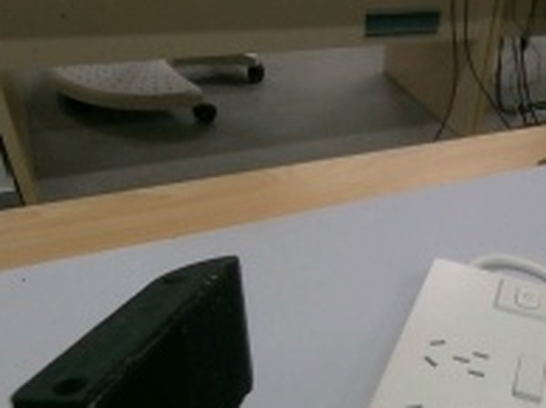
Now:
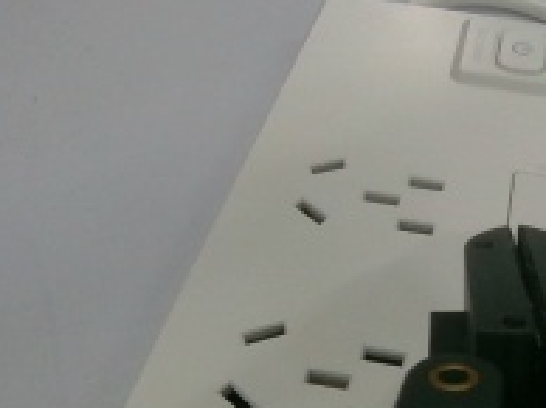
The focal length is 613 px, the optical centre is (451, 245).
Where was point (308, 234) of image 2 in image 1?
[430, 370]
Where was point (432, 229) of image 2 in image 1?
[483, 375]
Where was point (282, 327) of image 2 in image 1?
[420, 407]
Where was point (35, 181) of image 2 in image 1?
[285, 333]
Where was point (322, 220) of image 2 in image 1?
[435, 365]
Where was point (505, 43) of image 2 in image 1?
[520, 292]
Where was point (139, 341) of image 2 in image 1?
out of view
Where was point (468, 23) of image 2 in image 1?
[502, 281]
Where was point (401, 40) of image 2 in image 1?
[470, 286]
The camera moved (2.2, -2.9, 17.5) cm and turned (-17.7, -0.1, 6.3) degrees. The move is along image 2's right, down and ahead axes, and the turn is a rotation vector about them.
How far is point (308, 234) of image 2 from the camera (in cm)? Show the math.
Same point in image 1: (430, 370)
Lens distortion: small
Corrected for the turn = (430, 370) rotated by (17.7, 0.1, -6.3) degrees = (435, 181)
Disparity in x = 435 − 308 = 127 px
Pixels from centre = 435 − 451 = -16 px
Depth = (focal length × move right − pixels from centre × move ahead) / disparity = (613 × 2.2 − (-16) × 17.5) / 127 = (1348.6 − (-280)) / 127 = 1628.6 / 127 = 12.8 cm
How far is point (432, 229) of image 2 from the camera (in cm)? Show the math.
Same point in image 1: (483, 375)
Lens distortion: small
Corrected for the turn = (483, 375) rotated by (17.7, 0.1, -6.3) degrees = (487, 180)
Disparity in x = 487 − 432 = 55 px
Pixels from centre = 487 − 451 = 36 px
Depth = (focal length × move right − pixels from centre × move ahead) / disparity = (613 × 2.2 − 36 × 17.5) / 55 = (1348.6 − 630) / 55 = 718.6 / 55 = 13.1 cm
